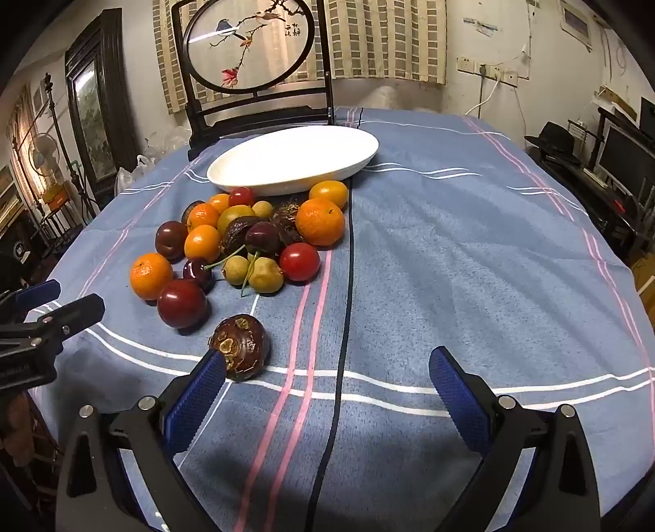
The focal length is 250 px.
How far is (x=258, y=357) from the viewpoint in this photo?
0.14 m

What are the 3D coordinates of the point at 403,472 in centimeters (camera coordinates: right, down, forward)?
(3.7, 9.7, 9.4)

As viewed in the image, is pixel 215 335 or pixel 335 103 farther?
pixel 335 103

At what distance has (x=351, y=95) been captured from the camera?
3.188ft

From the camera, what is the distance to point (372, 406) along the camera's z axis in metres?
0.12

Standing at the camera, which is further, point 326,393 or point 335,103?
point 335,103

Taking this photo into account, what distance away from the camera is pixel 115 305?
197mm

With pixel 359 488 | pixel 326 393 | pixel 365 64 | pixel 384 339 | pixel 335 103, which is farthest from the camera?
pixel 335 103

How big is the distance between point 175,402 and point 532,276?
10.31 inches

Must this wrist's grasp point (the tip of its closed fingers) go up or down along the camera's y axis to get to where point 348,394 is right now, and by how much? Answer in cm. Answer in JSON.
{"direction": "down", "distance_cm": 2.6}

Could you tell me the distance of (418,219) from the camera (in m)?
0.23

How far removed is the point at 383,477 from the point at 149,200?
0.50 m

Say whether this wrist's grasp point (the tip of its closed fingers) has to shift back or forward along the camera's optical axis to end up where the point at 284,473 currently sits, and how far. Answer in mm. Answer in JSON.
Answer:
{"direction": "back", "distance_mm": 31}

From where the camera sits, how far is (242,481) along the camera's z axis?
9.4cm

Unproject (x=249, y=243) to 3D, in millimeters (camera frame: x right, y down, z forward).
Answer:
(-60, -26, 183)

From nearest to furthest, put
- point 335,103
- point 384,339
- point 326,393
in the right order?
1. point 326,393
2. point 384,339
3. point 335,103

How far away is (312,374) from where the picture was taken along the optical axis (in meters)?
0.14

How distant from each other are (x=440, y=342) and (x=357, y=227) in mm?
136

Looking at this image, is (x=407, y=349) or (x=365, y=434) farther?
(x=407, y=349)

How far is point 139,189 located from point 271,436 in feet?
1.78

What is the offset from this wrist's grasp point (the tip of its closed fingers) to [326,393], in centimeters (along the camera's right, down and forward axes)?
(-0.3, 2.8, 0.2)

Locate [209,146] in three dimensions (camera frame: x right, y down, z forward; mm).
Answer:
(-314, -347, 547)

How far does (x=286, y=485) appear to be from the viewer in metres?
0.09

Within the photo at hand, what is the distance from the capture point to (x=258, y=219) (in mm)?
206

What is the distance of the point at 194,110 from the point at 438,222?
615 mm

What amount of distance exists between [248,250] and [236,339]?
7.5 cm

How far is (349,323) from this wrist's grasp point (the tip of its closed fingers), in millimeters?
38
